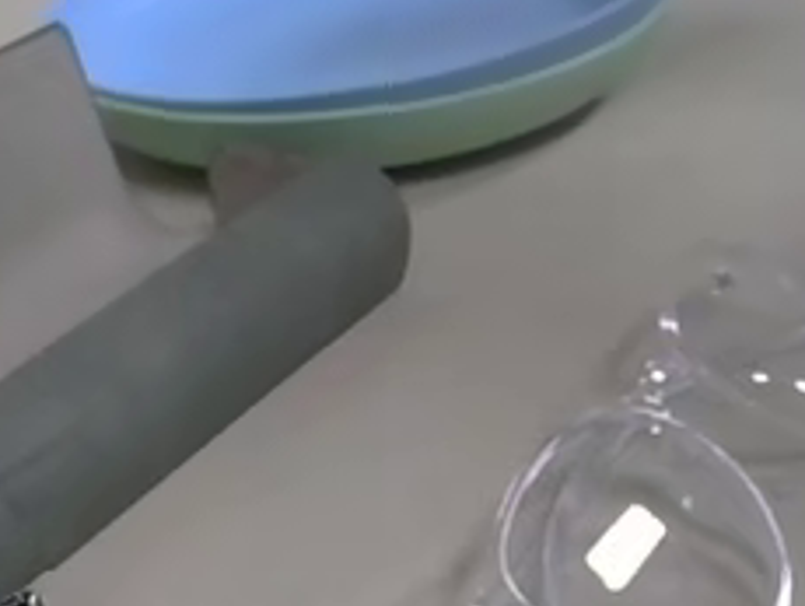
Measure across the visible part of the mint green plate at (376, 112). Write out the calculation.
True size ≈ 13.1 cm
Edges: (139, 150), (626, 74)
Size in pixels = √((626 − 139)² + (150 − 74)²) = 493 px
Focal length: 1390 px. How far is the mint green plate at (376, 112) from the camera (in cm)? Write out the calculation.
Distance from the camera = focal length × true size / size in pixels = 1390 × 13.1 / 493 = 36.9 cm
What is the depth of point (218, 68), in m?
0.413
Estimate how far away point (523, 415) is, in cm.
26.5
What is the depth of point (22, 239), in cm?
32.6
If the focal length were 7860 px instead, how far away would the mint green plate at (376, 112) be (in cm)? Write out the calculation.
Distance from the camera = focal length × true size / size in pixels = 7860 × 13.1 / 493 = 208.9 cm
